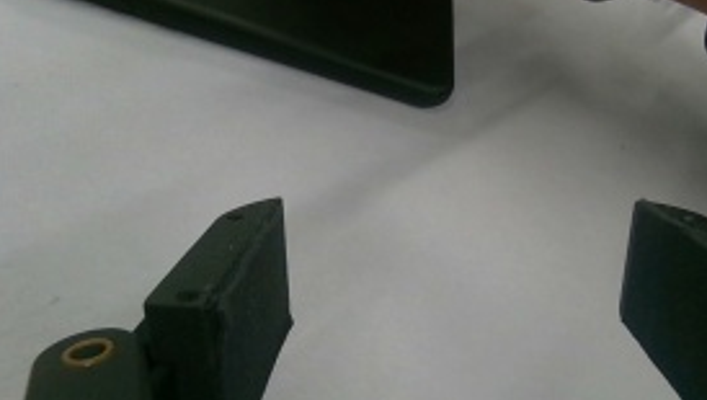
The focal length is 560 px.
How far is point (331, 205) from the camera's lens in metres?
0.183

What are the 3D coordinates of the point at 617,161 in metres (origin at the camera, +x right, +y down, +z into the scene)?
(0.119, -0.017, 0.243)

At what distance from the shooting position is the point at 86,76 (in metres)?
0.177

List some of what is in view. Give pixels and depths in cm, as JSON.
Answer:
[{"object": "case", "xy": [279, 1], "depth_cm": 20.7}]

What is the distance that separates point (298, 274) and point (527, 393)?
0.082 metres

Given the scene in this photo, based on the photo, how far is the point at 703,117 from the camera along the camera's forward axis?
0.285 meters

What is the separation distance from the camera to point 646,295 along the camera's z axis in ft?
0.313

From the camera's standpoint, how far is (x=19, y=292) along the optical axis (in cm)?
14.1

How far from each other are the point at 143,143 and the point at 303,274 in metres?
0.061

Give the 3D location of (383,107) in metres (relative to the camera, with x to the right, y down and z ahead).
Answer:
(0.012, -0.035, 0.211)

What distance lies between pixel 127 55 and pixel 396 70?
9.1cm

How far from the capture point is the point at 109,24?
18.9 cm

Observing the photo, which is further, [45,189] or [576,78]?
[576,78]

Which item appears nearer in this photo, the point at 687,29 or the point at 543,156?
the point at 543,156

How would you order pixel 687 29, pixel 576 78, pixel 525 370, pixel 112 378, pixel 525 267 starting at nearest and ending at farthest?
pixel 112 378 → pixel 525 370 → pixel 525 267 → pixel 576 78 → pixel 687 29

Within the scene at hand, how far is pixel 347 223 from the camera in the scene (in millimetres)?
181

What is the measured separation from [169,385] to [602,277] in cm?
18.0

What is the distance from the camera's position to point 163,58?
190 millimetres
